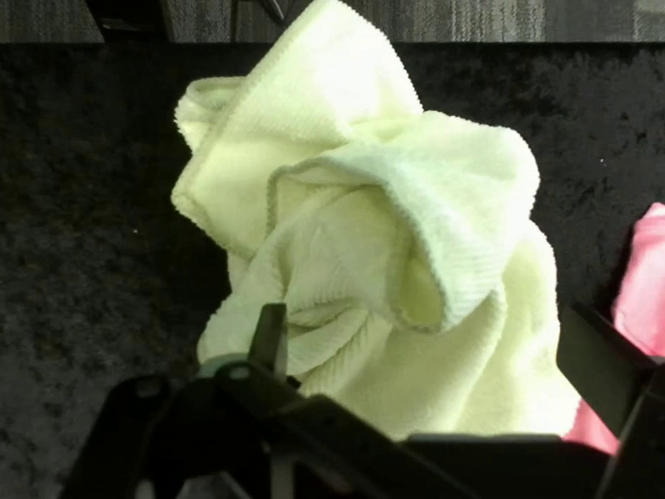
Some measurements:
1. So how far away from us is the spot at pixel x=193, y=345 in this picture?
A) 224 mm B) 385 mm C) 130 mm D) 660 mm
A
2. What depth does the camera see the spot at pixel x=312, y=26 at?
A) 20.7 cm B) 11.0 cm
A
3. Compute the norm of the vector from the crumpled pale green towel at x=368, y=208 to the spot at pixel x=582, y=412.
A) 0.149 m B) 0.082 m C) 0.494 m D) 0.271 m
A
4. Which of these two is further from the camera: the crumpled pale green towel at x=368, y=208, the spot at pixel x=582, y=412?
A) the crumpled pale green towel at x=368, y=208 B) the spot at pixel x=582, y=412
B
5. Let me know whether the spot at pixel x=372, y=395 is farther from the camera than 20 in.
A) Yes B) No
B
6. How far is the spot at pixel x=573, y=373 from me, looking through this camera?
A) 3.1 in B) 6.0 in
B
